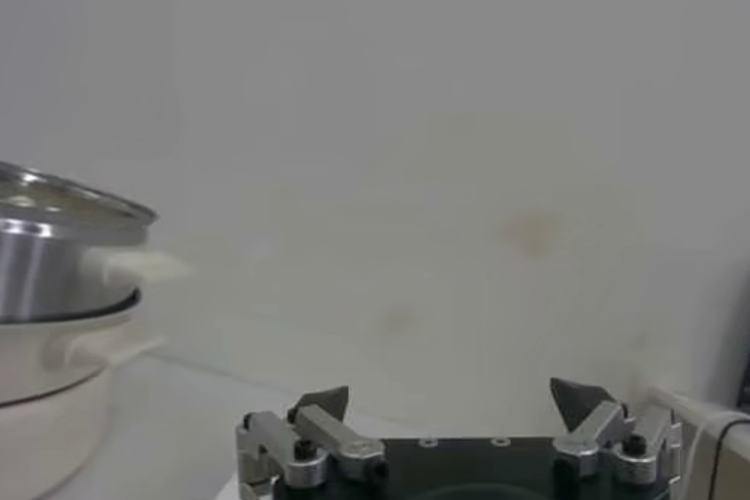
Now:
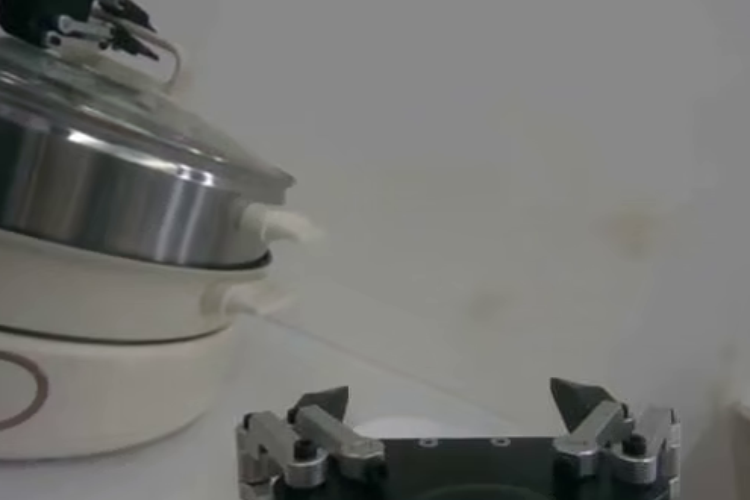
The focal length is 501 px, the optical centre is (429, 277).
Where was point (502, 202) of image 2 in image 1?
[405, 217]
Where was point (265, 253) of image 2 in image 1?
[133, 293]
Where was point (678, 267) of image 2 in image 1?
[581, 263]
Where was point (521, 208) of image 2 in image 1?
[425, 221]
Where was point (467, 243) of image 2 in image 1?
[375, 261]
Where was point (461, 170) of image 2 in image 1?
[361, 190]
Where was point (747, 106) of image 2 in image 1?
[626, 105]
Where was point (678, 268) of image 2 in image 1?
[582, 265]
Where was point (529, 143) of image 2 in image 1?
[425, 157]
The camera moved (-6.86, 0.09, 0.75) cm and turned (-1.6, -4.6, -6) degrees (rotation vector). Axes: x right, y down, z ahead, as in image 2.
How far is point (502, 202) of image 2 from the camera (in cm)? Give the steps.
Same point in image 1: (405, 217)
Lens distortion: small
With the camera's turn undone = (405, 217) rotated by (1.6, 4.6, 6) degrees = (452, 203)
Parallax in x = 452 - 502 = -50 px
Pixels from centre = 452 - 429 = 23 px
Depth = (focal length * move right - pixels from centre * move ahead) / parallax = (501 * (-6.86) - 23 * 0.75) / (-50) = (-3436.86 - 17.25) / (-50) = -3454.11 / (-50) = 69.1 cm
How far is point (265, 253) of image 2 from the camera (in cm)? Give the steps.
Same point in image 1: (133, 293)
Lens distortion: small
With the camera's turn undone = (133, 293) rotated by (1.6, 4.6, 6) degrees = (185, 251)
Parallax in x = 185 - 265 = -80 px
Pixels from centre = 185 - 429 = -244 px
Depth = (focal length * move right - pixels from centre * move ahead) / parallax = (501 * (-6.86) - (-244) * 0.75) / (-80) = (-3436.86 - (-183)) / (-80) = -3253.86 / (-80) = 40.7 cm
